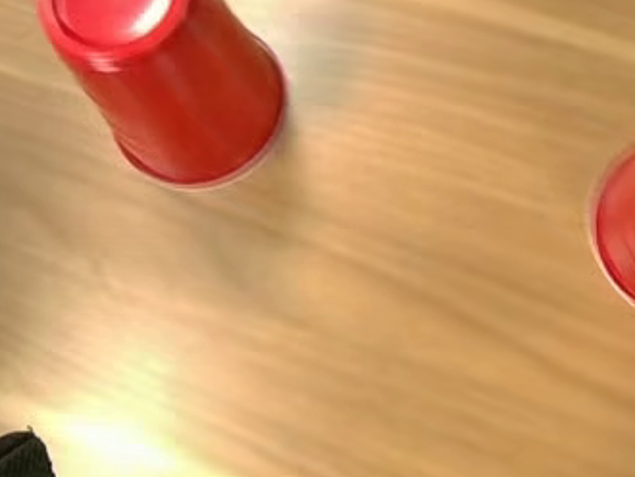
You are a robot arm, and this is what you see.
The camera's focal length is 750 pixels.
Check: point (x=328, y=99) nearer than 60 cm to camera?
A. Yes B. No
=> A
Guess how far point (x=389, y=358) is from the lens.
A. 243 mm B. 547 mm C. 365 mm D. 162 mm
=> C
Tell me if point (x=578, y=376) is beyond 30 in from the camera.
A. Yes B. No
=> B
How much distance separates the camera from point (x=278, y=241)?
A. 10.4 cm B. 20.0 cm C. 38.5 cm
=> C
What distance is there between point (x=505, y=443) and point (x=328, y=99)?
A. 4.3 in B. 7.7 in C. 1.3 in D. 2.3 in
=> B
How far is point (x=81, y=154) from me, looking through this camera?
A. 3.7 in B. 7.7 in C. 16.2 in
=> C
